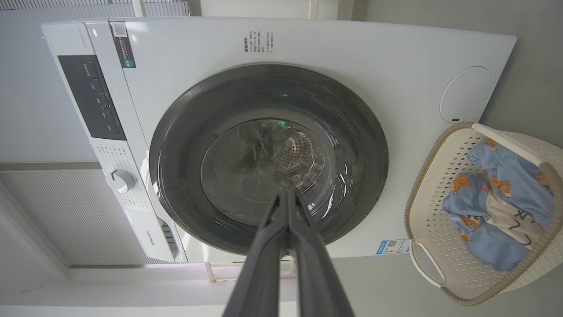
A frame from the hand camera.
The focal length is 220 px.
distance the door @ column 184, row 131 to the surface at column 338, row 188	33.9 centimeters
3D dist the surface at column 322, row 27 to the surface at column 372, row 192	34.0 centimeters
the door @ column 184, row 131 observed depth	38.5 centimeters
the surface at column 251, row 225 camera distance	55.0 centimeters
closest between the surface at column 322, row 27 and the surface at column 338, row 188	The surface at column 322, row 27
